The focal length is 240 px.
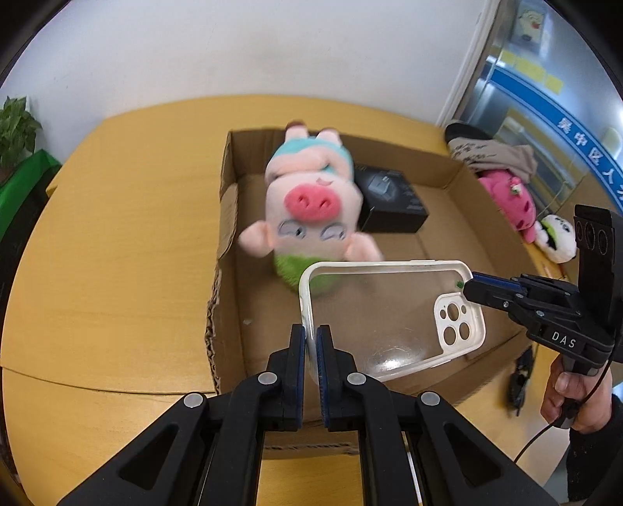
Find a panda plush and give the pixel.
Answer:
[557, 237]

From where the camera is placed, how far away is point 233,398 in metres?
0.066

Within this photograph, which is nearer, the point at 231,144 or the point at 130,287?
the point at 130,287

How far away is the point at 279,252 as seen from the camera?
21.0 cm

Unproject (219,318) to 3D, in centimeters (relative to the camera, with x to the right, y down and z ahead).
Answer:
(-5.9, 3.4, 14.9)

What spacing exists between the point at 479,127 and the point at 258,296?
1.161 meters

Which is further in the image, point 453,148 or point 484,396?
point 453,148

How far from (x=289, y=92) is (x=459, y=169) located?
0.592 m

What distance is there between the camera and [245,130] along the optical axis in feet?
0.888

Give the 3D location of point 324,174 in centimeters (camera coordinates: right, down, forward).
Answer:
(1.5, -8.5, 20.4)

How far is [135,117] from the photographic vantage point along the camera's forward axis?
0.465 metres

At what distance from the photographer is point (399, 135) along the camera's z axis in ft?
1.973

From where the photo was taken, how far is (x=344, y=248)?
0.208 meters

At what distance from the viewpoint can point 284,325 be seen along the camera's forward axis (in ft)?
0.735

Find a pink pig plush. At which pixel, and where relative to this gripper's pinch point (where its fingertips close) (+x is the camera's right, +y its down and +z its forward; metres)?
(311, 194), offset (0.003, -0.091, 0.049)

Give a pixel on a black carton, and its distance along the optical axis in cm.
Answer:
(393, 202), 29.4 cm

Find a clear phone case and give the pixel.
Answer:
(389, 311)

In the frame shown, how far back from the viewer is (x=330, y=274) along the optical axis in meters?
0.150

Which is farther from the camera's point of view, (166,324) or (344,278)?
(166,324)

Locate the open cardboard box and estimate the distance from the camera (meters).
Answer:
(228,218), 0.179 meters

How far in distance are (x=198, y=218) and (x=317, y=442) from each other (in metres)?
0.284

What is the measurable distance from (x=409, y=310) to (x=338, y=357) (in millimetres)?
87
